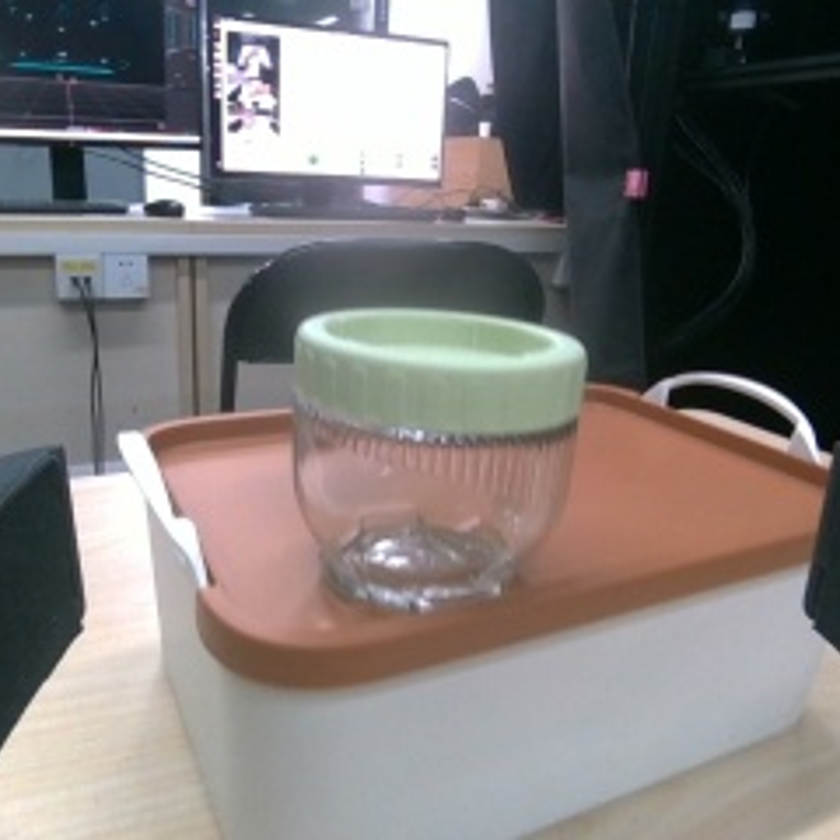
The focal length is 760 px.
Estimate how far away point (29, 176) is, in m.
3.307
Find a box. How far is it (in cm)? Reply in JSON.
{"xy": [467, 722], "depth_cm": 21.2}
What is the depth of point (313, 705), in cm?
18.8
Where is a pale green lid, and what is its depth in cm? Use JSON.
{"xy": [414, 369], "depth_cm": 17.3}
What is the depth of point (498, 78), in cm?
212.4
